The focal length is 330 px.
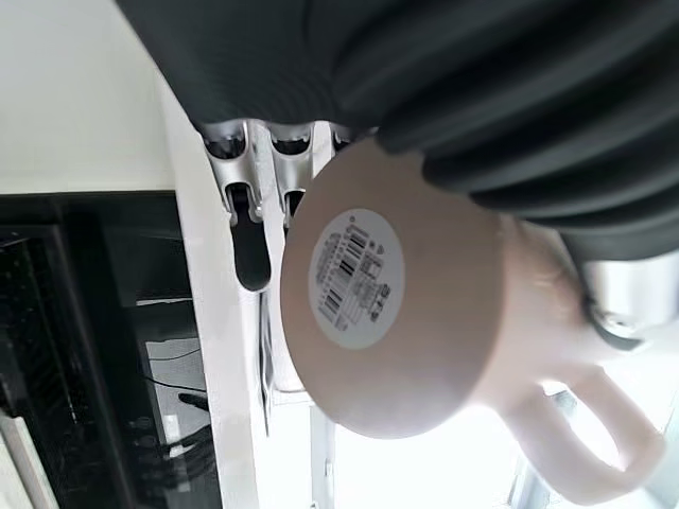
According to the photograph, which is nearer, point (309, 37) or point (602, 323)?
point (309, 37)

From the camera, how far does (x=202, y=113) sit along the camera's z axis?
9.2 cm

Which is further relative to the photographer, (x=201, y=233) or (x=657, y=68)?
(x=201, y=233)

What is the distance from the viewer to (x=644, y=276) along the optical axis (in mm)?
70

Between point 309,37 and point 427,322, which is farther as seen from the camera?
point 427,322

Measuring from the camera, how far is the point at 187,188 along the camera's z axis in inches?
10.57

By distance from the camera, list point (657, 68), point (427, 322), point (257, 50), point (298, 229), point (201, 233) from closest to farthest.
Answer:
point (657, 68) < point (257, 50) < point (427, 322) < point (298, 229) < point (201, 233)

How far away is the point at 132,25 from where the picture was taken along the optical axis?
0.214ft

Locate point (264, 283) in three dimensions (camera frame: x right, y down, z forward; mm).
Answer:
(-32, 5, 138)

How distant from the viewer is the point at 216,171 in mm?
127

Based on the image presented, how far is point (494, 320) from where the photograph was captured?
7.5 cm

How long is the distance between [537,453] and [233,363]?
28.4 cm

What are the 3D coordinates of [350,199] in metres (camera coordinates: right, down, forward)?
(0.002, -0.021, 0.096)

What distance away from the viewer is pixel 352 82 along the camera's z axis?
60 millimetres

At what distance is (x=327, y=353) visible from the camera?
0.346ft

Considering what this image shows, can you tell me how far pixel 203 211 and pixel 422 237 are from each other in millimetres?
235

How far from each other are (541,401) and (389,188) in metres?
0.069

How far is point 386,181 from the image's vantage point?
87 millimetres

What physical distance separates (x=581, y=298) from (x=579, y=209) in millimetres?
32

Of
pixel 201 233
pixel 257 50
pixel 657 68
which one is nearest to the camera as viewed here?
pixel 657 68

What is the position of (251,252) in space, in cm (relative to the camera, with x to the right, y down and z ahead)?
(-3.7, -0.8, 13.7)

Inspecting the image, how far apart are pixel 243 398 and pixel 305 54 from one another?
0.331 meters

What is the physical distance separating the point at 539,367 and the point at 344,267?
0.189 feet
